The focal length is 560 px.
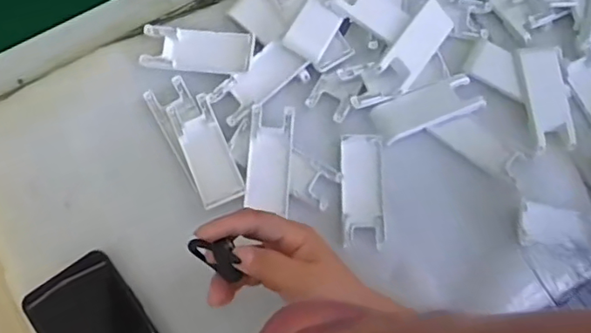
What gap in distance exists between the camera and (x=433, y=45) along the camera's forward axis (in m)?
0.530

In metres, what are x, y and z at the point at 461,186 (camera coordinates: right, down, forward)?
(0.151, 0.019, 0.513)

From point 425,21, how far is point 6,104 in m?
0.395

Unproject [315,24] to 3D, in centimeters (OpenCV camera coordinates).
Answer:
(1.9, -12.8, 51.0)

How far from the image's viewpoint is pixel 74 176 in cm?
50.3

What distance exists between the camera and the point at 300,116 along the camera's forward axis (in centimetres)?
51.2

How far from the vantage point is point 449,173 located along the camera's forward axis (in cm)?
51.6

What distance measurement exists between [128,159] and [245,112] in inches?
4.47

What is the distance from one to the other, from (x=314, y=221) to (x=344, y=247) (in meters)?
0.035

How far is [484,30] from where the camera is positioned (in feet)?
1.780

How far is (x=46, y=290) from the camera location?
0.466 metres

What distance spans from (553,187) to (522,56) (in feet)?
0.412

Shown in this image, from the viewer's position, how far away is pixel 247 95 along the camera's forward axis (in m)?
0.516

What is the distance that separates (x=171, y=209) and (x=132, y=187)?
0.039m

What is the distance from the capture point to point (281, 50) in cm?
51.5

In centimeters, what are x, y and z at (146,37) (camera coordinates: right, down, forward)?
(-13.8, -11.9, 52.4)

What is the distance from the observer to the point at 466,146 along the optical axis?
0.514m

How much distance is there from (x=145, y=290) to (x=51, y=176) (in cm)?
13.3
